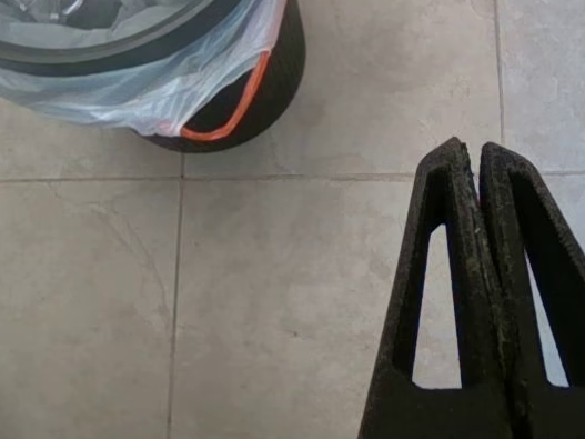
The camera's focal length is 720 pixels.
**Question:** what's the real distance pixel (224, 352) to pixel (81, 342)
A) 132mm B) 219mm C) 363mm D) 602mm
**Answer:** A)

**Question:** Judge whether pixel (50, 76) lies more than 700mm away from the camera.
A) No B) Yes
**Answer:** A)

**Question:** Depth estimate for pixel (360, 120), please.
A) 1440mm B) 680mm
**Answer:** B)

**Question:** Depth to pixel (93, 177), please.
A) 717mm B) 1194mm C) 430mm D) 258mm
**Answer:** A)

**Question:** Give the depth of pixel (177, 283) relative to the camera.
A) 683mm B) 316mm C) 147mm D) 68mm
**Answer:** A)

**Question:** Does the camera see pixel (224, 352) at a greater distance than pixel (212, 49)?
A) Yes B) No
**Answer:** A)

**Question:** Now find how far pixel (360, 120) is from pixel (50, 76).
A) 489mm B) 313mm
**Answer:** B)

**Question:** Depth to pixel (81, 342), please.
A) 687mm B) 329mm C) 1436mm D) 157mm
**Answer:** A)

